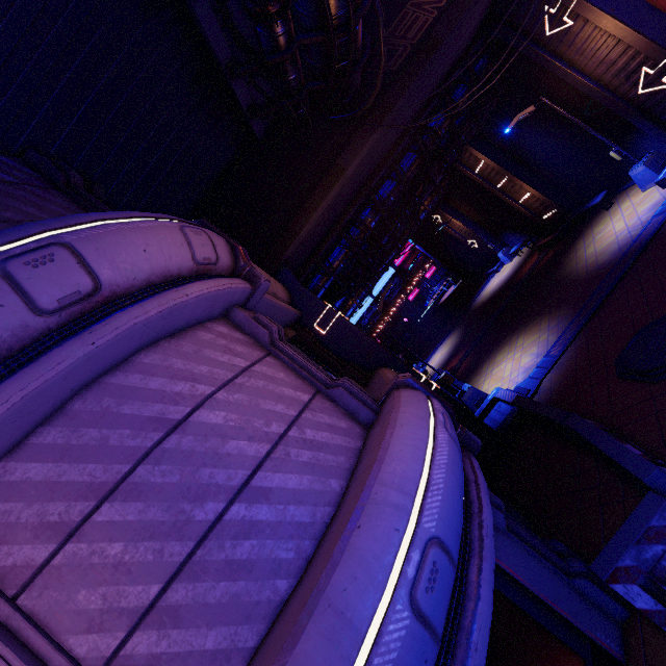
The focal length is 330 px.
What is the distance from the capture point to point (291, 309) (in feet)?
30.8

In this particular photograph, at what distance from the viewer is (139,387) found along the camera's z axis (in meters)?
3.81

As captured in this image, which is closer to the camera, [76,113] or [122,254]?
[122,254]

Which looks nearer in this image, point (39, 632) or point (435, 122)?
point (39, 632)

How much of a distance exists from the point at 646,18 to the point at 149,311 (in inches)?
656

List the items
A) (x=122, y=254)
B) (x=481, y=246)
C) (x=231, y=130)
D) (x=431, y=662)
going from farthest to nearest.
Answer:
(x=481, y=246)
(x=231, y=130)
(x=122, y=254)
(x=431, y=662)

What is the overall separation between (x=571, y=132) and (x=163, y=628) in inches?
846

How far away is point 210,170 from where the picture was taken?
34.7 feet

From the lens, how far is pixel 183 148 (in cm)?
915

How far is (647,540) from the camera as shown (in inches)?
184

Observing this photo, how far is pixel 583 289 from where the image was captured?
12.9 metres

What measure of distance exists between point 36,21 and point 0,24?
518 mm

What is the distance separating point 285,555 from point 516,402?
28.8 ft

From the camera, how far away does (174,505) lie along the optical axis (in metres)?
3.35

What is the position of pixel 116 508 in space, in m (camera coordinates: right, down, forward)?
(-2.11, 1.71, 3.24)

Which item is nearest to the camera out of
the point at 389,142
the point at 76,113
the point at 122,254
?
the point at 122,254

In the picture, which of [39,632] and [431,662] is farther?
[39,632]

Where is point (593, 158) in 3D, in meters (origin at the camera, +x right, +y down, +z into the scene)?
(12.48, -8.34, 15.94)

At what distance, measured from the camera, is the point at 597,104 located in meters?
13.8

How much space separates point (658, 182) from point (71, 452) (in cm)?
1866

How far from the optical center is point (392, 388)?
5707mm

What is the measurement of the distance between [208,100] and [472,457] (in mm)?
10446

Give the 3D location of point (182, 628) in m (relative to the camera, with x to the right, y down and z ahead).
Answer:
(-1.36, 2.67, 3.01)
